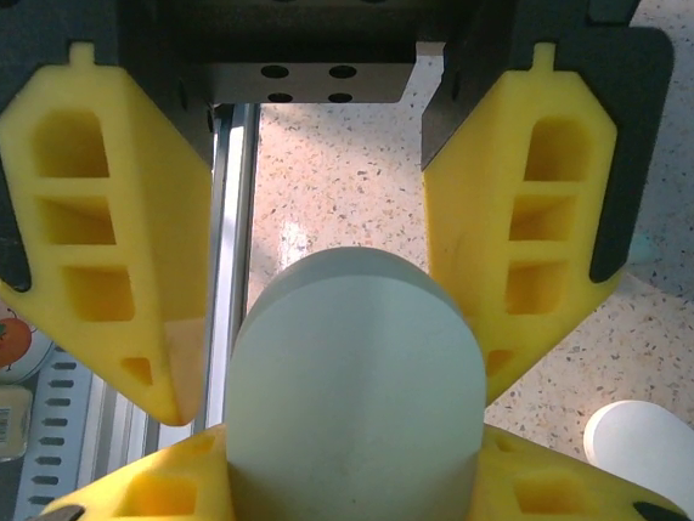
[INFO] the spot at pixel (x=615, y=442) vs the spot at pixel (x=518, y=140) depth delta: 124 mm
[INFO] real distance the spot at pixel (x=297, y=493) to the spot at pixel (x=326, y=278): 34 mm
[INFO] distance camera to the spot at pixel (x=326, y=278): 66 mm
